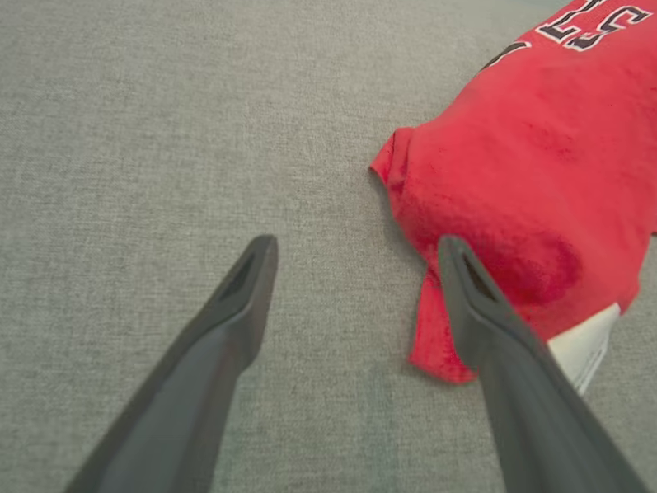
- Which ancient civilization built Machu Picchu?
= The Inca
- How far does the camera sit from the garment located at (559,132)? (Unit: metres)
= 0.171
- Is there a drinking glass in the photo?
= No
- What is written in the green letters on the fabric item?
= The letters are white with dark outlines, not green
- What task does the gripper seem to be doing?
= Picking up or folding clothing
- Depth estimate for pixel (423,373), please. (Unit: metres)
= 0.153
